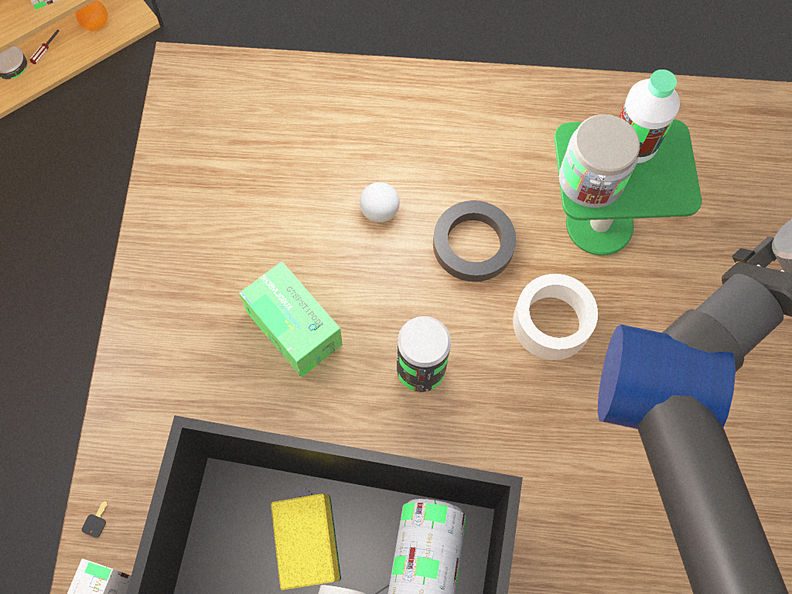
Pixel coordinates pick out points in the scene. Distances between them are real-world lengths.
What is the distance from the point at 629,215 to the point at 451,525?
438 mm

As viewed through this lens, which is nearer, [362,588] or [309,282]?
[362,588]

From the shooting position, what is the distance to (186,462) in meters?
1.118

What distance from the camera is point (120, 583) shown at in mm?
1054

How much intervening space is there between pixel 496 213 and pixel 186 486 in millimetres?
559

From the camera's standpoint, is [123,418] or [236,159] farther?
[236,159]

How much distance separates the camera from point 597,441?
4.069 feet

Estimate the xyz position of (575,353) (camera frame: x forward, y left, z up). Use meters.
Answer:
(1.283, -0.244, -0.077)

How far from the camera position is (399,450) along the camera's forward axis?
123.3cm

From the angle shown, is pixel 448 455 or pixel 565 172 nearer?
pixel 565 172

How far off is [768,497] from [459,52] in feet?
4.963

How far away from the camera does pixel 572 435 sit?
124.3 cm

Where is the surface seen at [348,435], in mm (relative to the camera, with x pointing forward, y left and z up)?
(1240, 63, -182)

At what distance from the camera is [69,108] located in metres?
2.330

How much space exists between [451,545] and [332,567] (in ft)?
0.524

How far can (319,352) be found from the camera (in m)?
1.238

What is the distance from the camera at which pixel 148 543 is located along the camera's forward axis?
40.24 inches
